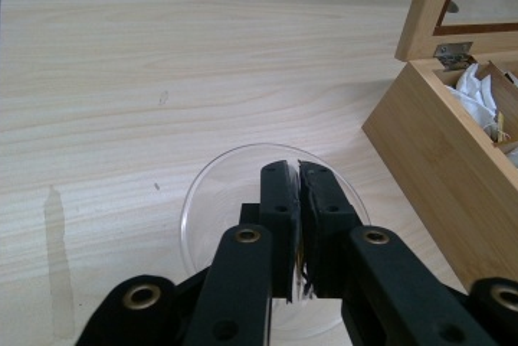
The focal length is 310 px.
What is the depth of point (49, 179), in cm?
19.9
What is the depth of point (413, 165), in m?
0.24
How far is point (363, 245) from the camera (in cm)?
7.0
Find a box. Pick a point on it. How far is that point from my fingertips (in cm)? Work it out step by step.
Where the fingertips would meet: at (294, 193), depth ~ 11.4 cm
Box: at (501, 235), depth ~ 18.9 cm
Ahead = object depth - fingertip depth = 18.9 - 11.4 = 7.5 cm
Right of the fingertips ~ 13.3 cm
Down from the fingertips ~ 3.1 cm
Straight-line distance = sqrt(ahead**2 + right**2 + down**2) = sqrt(7.5**2 + 13.3**2 + 3.1**2) = 15.6 cm
